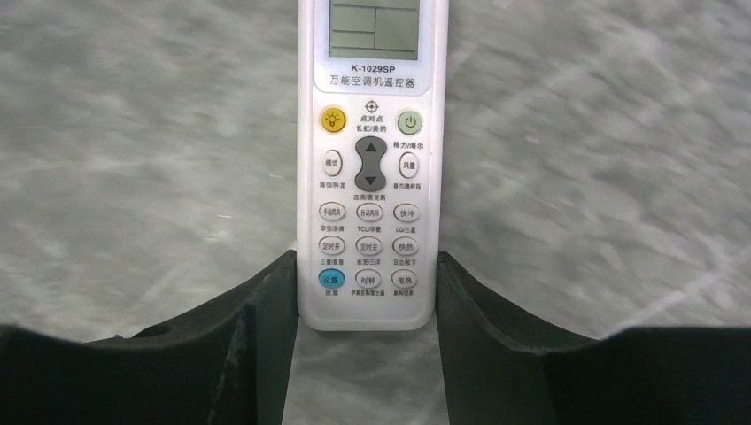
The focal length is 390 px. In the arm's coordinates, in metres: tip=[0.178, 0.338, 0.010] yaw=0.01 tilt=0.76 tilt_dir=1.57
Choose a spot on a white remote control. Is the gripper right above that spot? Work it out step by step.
White remote control: pixel (370, 159)
Where the gripper would land: (367, 258)
Gap right in the picture ≈ 0.001 m
Gap up in the picture ≈ 0.038 m
Picture right, in the arm's axes = (cos(yaw), sin(yaw)) = (cos(0.01), sin(0.01)) = (1.000, 0.010)
Picture up, in the arm's axes = (-sin(yaw), cos(yaw)) = (-0.010, 1.000)
Move = gap right × picture right + gap up × picture up = 0.001 × (1.000, 0.010) + 0.038 × (-0.010, 1.000) = (0.001, 0.038) m
Goal = tip + move = (0.178, 0.338) + (0.001, 0.038) = (0.179, 0.376) m
Length of the move = √(0.001² + 0.038²) = 0.038 m
Lined up (within 0.02 m)? 0.038 ≥ 0.02, so no
